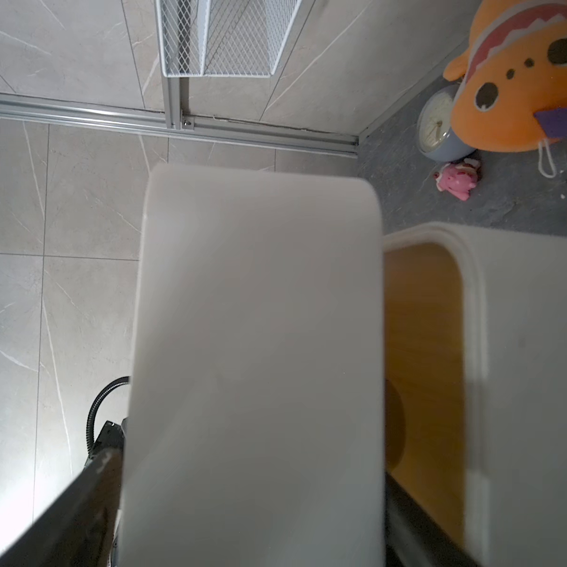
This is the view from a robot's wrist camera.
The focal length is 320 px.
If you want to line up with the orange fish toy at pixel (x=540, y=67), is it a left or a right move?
right
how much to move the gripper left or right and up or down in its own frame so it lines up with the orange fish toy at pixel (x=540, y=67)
25.1 cm right / 12.0 cm up
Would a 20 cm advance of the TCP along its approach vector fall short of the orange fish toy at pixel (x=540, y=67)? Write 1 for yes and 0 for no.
1
